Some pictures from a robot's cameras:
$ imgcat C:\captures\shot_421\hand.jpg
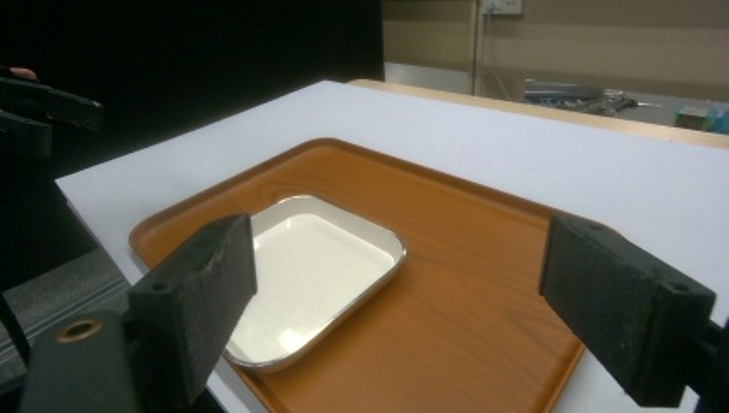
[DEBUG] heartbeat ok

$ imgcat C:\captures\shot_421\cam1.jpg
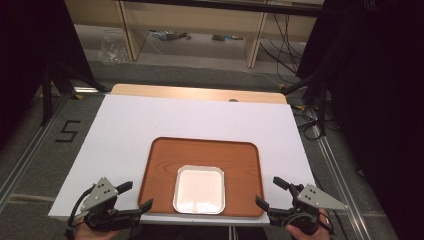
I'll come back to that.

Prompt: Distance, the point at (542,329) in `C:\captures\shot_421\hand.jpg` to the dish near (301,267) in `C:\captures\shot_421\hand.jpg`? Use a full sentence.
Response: The direct distance between the point at (542,329) in `C:\captures\shot_421\hand.jpg` and the dish near (301,267) in `C:\captures\shot_421\hand.jpg` works out to 0.181 m.

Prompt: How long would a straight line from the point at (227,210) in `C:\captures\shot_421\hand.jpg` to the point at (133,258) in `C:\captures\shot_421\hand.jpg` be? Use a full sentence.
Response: The estimated distance from the point at (133,258) in `C:\captures\shot_421\hand.jpg` to the point at (227,210) in `C:\captures\shot_421\hand.jpg` is 0.096 m.

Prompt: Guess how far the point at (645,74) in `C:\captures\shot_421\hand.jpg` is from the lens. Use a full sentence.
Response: The depth of the point at (645,74) in `C:\captures\shot_421\hand.jpg` is 1.083 m.

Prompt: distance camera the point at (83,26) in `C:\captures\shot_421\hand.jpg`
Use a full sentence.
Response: The point at (83,26) in `C:\captures\shot_421\hand.jpg` has a depth from the camera of 0.713 m.

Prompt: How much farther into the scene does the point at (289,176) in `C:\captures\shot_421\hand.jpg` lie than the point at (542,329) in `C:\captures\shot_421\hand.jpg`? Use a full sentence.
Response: The point at (289,176) in `C:\captures\shot_421\hand.jpg` is farther from the camera than the point at (542,329) in `C:\captures\shot_421\hand.jpg` by 0.202 m.

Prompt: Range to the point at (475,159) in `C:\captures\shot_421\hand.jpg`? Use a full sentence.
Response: The point at (475,159) in `C:\captures\shot_421\hand.jpg` lies at roughly 0.431 m from the camera.

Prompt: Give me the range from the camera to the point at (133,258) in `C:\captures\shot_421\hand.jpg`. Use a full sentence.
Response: The point at (133,258) in `C:\captures\shot_421\hand.jpg` is at a depth of 0.339 m.

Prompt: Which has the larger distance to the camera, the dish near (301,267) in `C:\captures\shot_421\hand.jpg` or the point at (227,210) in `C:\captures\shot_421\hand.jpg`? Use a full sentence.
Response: Comparing the dish near (301,267) in `C:\captures\shot_421\hand.jpg` with the point at (227,210) in `C:\captures\shot_421\hand.jpg`, the object at greater depth is the point at (227,210) in `C:\captures\shot_421\hand.jpg`.

